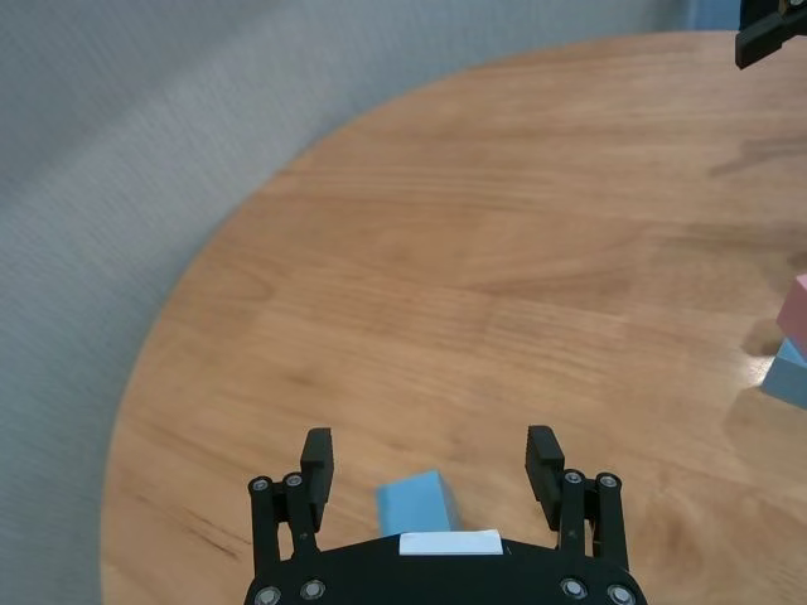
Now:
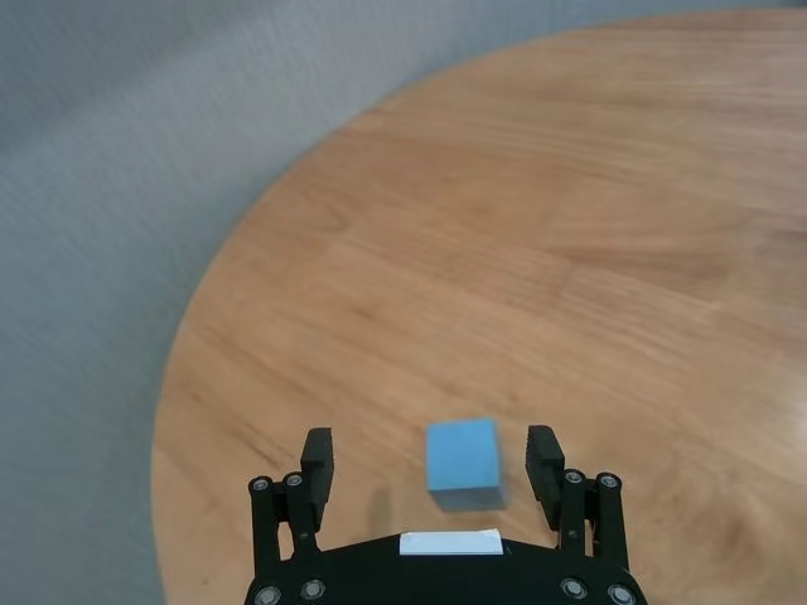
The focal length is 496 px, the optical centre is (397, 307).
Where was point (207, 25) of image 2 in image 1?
[99, 118]
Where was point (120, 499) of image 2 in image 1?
out of view
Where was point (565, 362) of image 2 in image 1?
[499, 396]
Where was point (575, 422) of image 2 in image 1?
[517, 455]
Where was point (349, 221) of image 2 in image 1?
[275, 287]
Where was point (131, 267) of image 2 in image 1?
[56, 369]
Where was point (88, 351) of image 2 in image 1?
[20, 465]
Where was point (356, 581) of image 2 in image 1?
on the gripper
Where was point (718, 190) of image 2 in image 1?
[609, 208]
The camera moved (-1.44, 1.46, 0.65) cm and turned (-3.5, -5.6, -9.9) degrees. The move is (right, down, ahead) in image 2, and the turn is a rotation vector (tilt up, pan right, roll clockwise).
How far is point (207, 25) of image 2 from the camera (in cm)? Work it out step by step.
Match in image 1: (99, 118)
Lens distortion: small
With the camera's turn undone = (99, 118) rotated by (3.5, 5.6, 9.9) degrees = (192, 49)
Shift in y = 49 - 25 = 24 px
Pixels from centre = 49 - 307 = -258 px
Depth = (focal length * move down - pixels from centre * move ahead) / shift = (496 * 1.46 - (-258) * 0.65) / 24 = (724.16 - (-167.7)) / 24 = 891.86 / 24 = 37.2 cm
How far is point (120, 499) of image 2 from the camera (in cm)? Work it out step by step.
Match in image 1: out of view, so can't triangulate
Estimated depth ~ 54.7 cm
